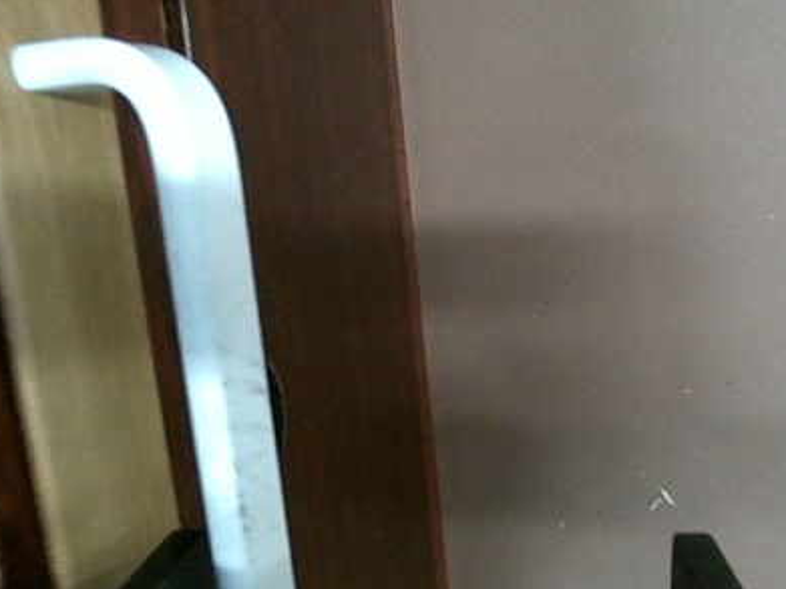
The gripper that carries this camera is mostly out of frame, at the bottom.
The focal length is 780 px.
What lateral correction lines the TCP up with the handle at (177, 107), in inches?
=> left 1.5 in
